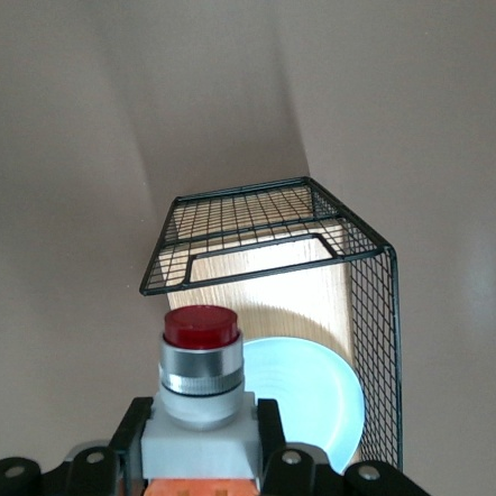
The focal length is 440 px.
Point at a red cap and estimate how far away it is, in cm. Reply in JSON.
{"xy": [196, 325], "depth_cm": 13.4}
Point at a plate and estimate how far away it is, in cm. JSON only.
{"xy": [313, 384], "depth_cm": 39.8}
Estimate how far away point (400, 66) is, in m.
0.449
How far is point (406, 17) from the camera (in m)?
0.433
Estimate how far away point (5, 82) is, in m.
0.444
